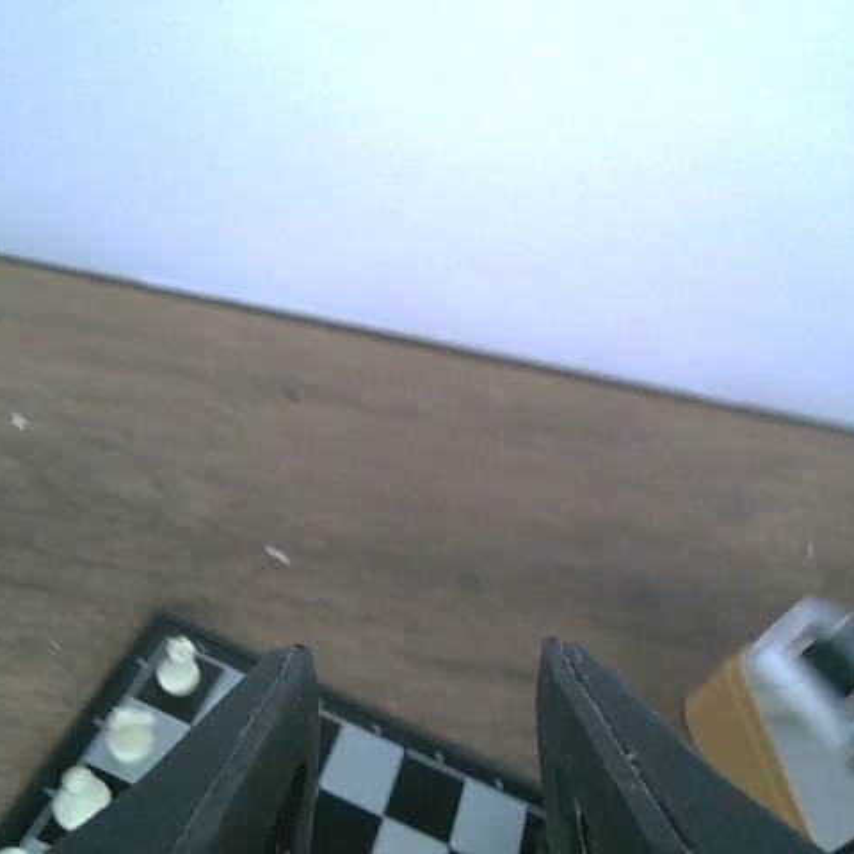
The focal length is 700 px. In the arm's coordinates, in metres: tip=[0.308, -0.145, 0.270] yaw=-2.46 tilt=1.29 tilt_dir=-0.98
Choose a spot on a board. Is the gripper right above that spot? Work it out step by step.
Board: at (404, 790)
Where the gripper would land: below the image
Gap right in the image ≈ 0.063 m
Gap up in the image ≈ 0.081 m
Image right, in the arm's axes = (cos(yaw), sin(yaw)) = (cos(-2.46), sin(-2.46)) = (-0.777, -0.630)
Image up, in the arm's axes = (-sin(yaw), cos(yaw)) = (0.630, -0.777)
Move = gap right · image right + gap up · image up = 0.063 · (-0.777, -0.630) + 0.081 · (0.630, -0.777) = (0.002, -0.103) m
Goal = tip + move = (0.308, -0.145) + (0.002, -0.103) = (0.310, -0.248) m
Distance to move = √(0.002² + (-0.103)²) = 0.103 m
Lined up (within 0.02 m)? 0.103 ≥ 0.02, so no
